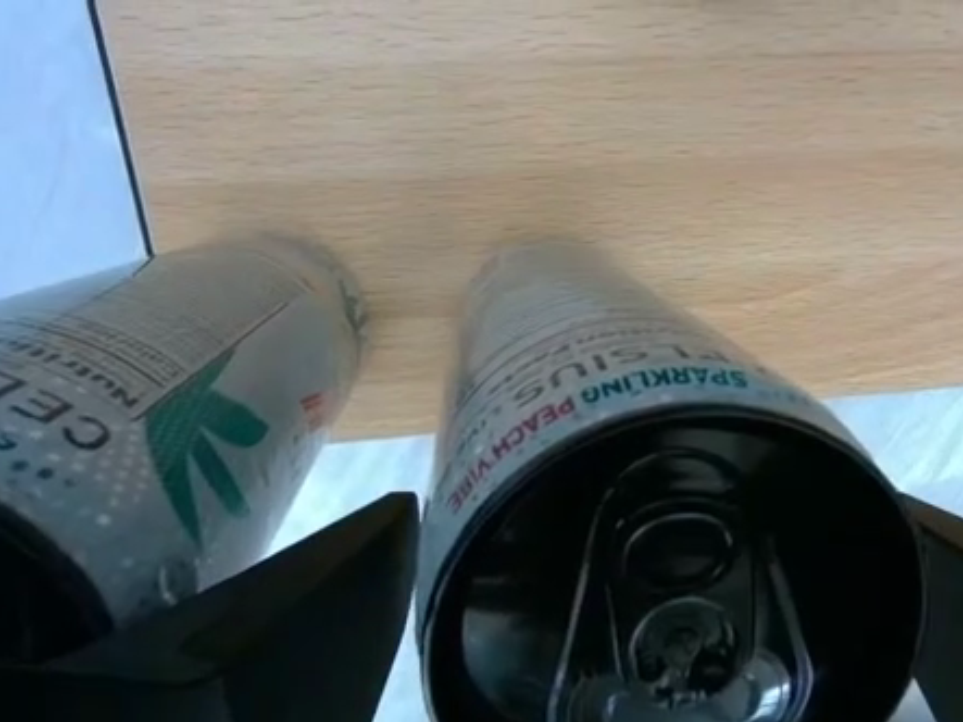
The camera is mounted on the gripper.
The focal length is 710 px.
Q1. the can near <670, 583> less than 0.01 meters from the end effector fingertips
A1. No

